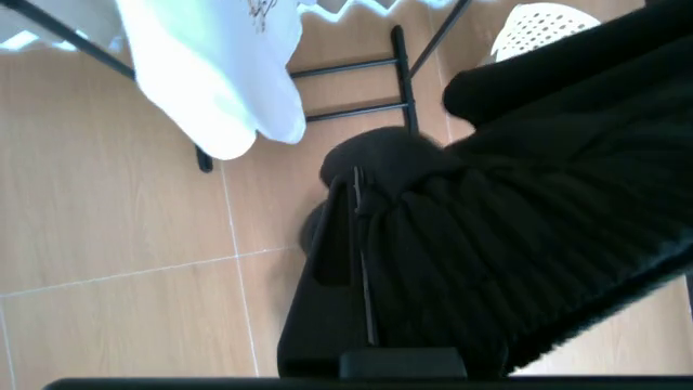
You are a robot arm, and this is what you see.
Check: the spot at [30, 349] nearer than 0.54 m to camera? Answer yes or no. no
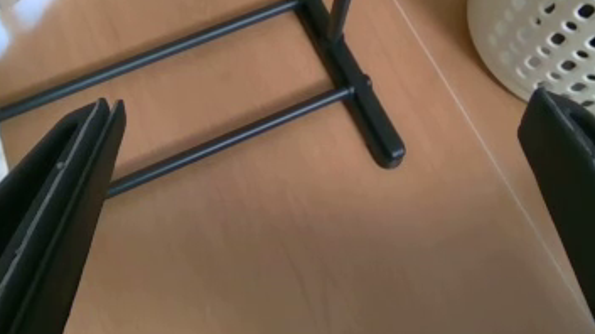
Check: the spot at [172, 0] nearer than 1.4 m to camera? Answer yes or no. yes
